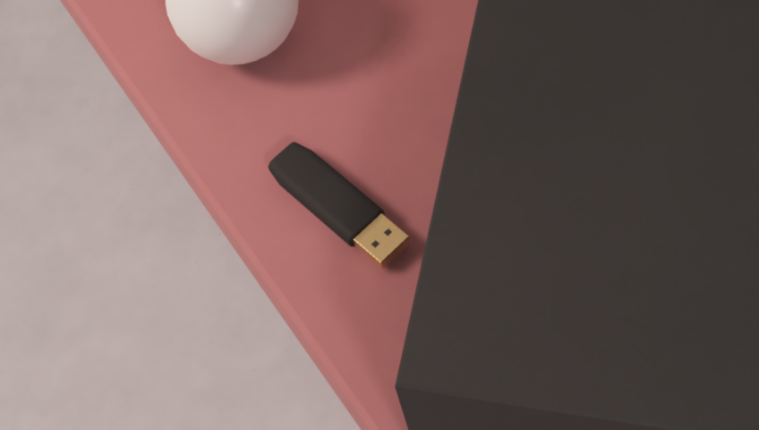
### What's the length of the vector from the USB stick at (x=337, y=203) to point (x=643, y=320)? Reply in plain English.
Between the USB stick at (x=337, y=203) and point (x=643, y=320), the distance is 4.6 inches.

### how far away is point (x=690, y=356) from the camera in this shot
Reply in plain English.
The distance from the camera to point (x=690, y=356) is 11.1 inches.

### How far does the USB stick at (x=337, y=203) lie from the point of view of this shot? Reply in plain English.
The range from the camera to the USB stick at (x=337, y=203) is 14.7 inches.

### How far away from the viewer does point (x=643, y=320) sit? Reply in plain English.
The depth of point (x=643, y=320) is 11.3 inches.

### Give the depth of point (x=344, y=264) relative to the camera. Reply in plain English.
Looking through the camera, point (x=344, y=264) is about 14.6 inches away.

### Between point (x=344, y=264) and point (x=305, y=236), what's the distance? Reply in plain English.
A string stretched from point (x=344, y=264) to point (x=305, y=236) would measure 0.6 inches.

